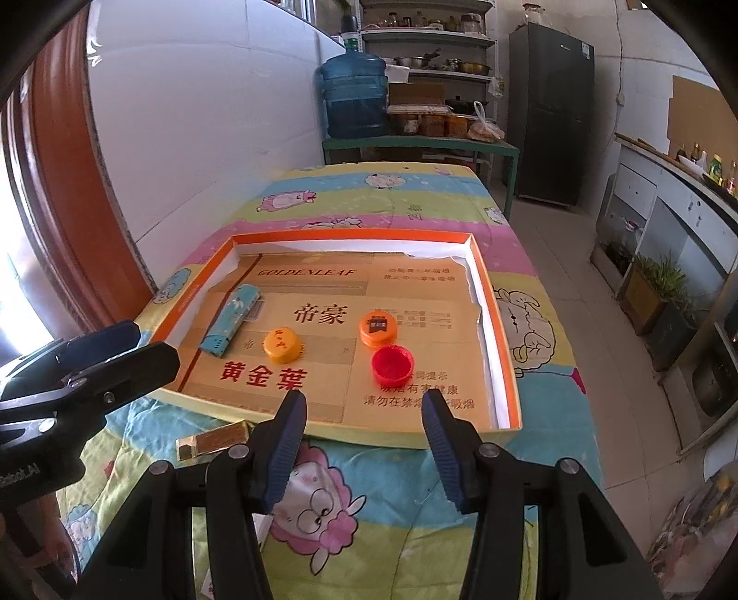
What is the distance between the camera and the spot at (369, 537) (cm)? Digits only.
12.9
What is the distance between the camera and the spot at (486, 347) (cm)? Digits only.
21.5
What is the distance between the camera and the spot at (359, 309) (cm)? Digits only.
25.2
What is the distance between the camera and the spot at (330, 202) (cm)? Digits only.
45.9
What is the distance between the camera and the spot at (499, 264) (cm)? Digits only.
30.5
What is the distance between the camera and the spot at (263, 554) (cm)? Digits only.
12.0
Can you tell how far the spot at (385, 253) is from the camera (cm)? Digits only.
32.3
